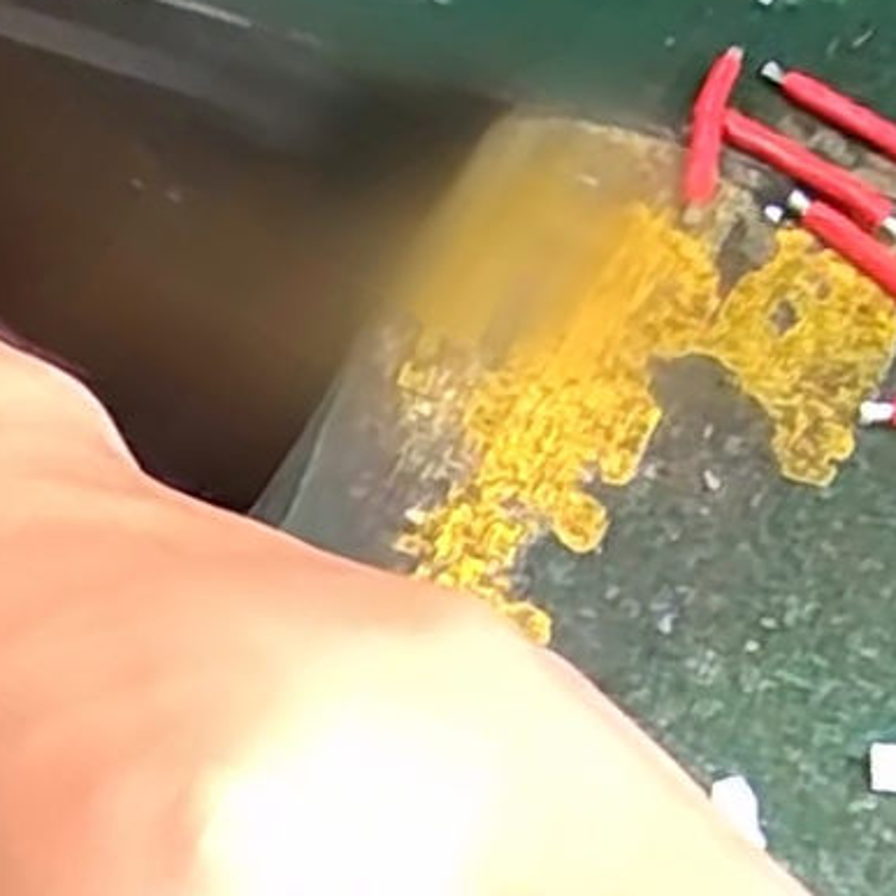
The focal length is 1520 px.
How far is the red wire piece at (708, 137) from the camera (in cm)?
33.4
